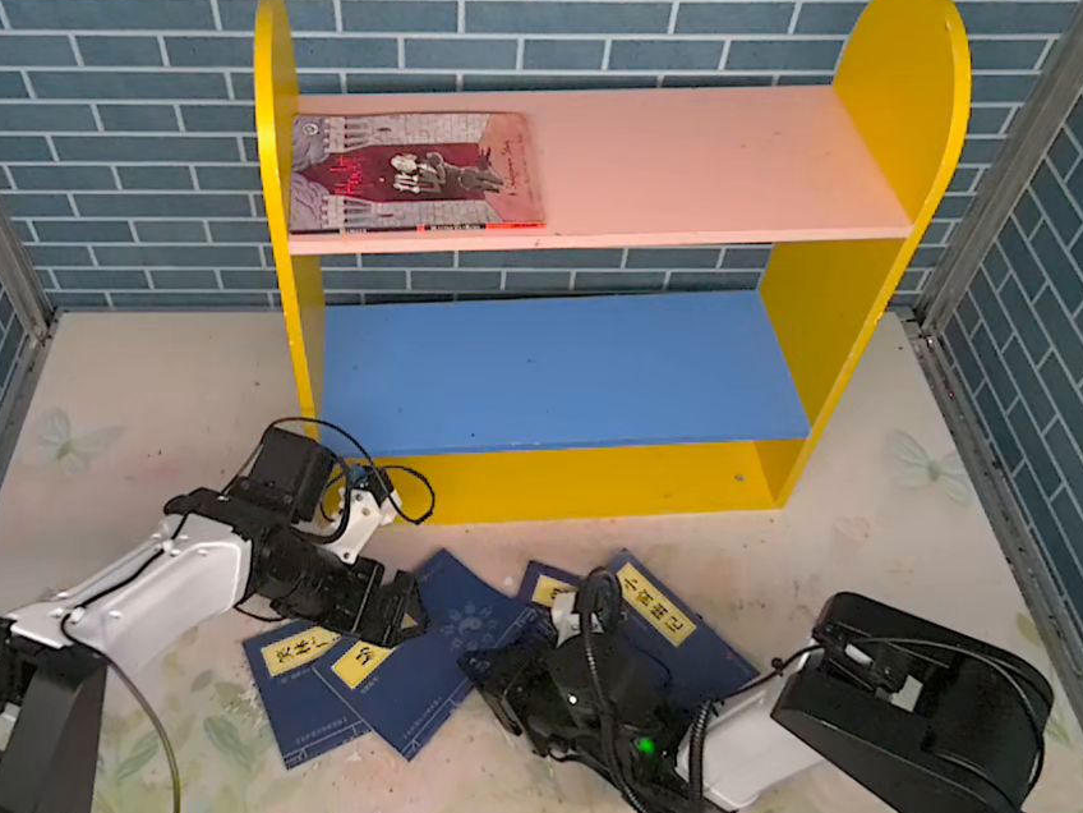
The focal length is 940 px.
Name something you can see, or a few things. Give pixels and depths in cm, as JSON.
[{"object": "pink red cover book", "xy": [356, 170], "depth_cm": 76.4}]
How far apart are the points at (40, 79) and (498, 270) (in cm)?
58.5
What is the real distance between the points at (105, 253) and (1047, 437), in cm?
115.5
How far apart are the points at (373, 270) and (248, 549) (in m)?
0.658
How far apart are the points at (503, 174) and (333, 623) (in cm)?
39.9
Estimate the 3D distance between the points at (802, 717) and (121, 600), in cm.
38.6
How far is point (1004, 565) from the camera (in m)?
1.015
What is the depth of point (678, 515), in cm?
104.9
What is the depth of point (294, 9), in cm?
96.1
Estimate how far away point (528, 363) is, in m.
1.004
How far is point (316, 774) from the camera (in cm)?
86.4
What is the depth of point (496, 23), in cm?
97.7
